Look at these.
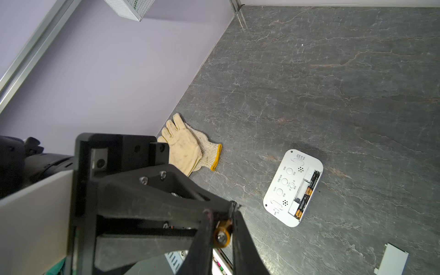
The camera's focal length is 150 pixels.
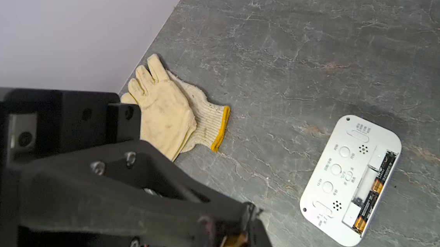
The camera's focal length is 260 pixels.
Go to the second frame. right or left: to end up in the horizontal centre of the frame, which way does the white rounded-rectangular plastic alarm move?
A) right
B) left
B
